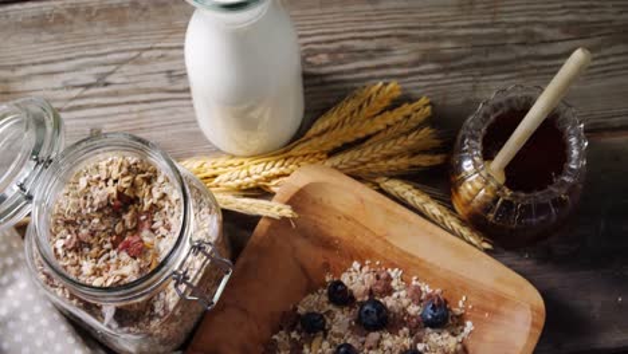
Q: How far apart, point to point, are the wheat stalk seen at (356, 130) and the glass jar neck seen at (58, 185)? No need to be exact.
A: 20 centimetres
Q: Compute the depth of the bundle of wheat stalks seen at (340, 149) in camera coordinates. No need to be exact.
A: 87 centimetres
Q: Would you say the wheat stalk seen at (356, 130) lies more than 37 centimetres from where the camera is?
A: yes
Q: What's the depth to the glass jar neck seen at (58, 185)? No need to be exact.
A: 76 centimetres
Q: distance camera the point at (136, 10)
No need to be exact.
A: 89 centimetres
